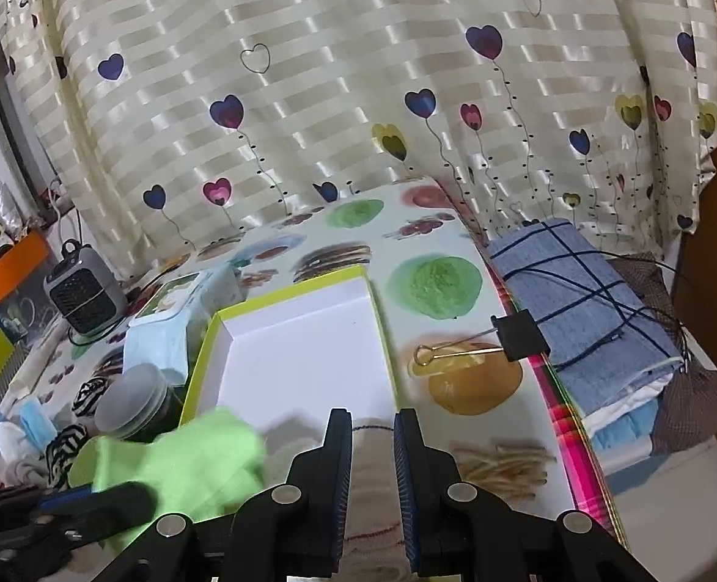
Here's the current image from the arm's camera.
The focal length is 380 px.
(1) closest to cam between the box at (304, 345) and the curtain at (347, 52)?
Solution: the box
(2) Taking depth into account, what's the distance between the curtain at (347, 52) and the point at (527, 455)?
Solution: 58.4 cm
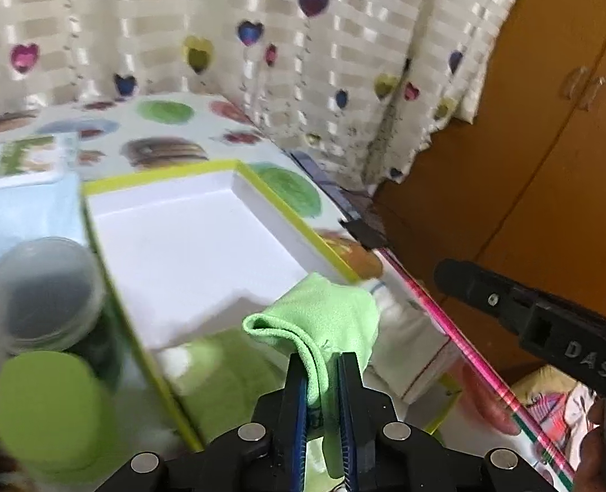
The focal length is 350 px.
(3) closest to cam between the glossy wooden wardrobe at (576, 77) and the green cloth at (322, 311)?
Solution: the green cloth
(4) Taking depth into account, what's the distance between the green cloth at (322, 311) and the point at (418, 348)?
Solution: 7.3 cm
